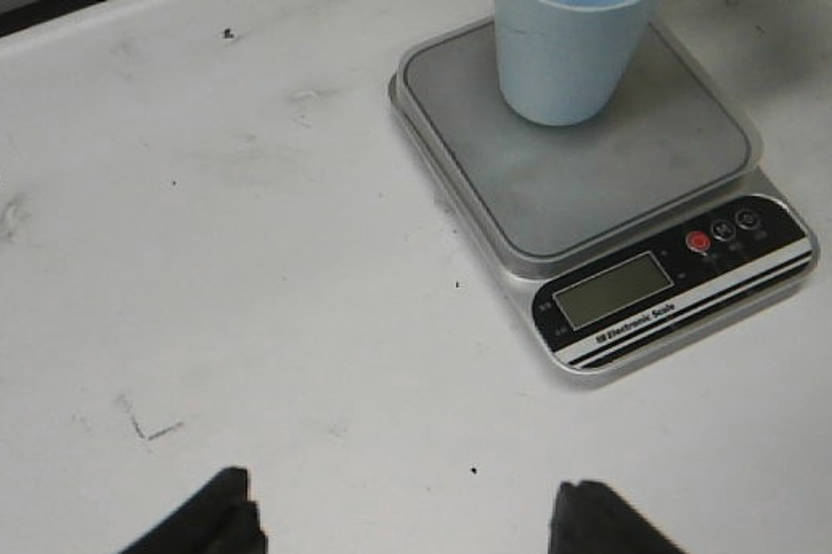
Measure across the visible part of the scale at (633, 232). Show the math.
Physical span ≈ 14.5 cm
Edges: (480, 245), (721, 96)
Span in the image = √((721 − 480)² + (245 − 96)²) = 283 px
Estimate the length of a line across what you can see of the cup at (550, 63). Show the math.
Physical span ≈ 5.8 cm
Edges: (498, 63), (627, 63)
Span in the image = 627 − 498 = 129 px
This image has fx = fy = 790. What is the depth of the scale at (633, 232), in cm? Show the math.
Depth = focal length × physical span / span in the image = 790 × 14.5 / 283 = 40.5 cm
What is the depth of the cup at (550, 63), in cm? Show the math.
Depth = focal length × physical span / span in the image = 790 × 5.8 / 129 = 35.5 cm
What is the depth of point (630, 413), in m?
0.366
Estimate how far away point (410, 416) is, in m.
0.367
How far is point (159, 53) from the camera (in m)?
0.466
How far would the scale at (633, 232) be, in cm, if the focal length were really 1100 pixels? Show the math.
Depth = focal length × physical span / span in the image = 1100 × 14.5 / 283 = 56.4 cm
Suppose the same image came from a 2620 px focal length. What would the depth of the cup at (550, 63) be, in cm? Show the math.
Depth = focal length × physical span / span in the image = 2620 × 5.8 / 129 = 117.8 cm
